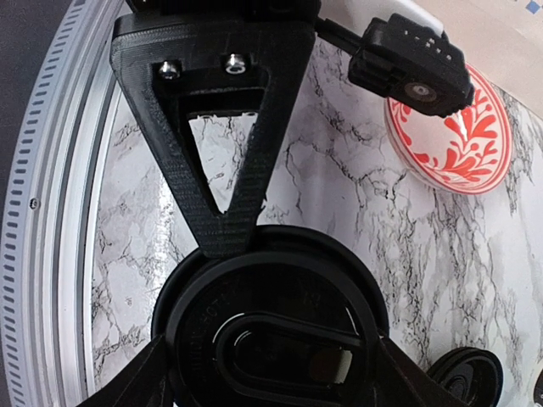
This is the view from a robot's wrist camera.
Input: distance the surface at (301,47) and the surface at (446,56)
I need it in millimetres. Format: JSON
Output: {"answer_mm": 63}
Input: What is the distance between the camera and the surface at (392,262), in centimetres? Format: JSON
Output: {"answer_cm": 21.1}
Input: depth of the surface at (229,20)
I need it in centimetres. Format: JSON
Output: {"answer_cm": 7.5}
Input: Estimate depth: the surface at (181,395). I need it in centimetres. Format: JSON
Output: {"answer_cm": 8.1}
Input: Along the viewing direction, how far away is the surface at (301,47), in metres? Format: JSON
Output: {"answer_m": 0.080}
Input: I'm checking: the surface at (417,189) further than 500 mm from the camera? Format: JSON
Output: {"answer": false}
